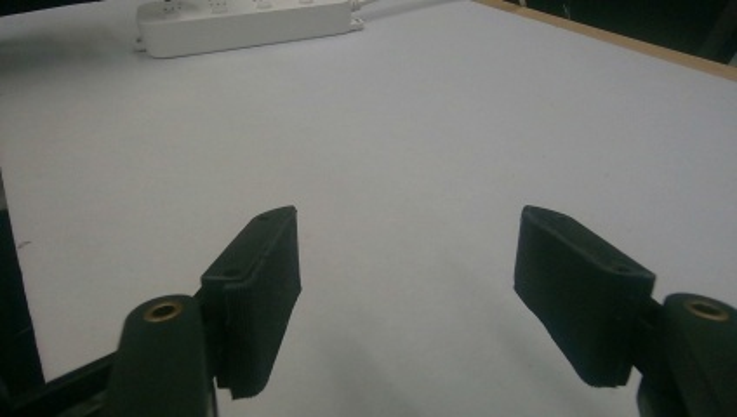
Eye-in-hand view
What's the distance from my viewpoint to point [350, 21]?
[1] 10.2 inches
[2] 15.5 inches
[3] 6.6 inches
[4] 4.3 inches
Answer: [2] 15.5 inches
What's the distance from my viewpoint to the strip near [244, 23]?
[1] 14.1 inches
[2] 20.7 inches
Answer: [1] 14.1 inches
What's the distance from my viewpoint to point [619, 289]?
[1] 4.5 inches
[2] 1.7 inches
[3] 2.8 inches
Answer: [3] 2.8 inches
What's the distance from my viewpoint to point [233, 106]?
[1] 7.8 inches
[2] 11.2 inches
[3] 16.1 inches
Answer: [2] 11.2 inches
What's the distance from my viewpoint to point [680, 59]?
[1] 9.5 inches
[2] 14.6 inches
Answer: [2] 14.6 inches
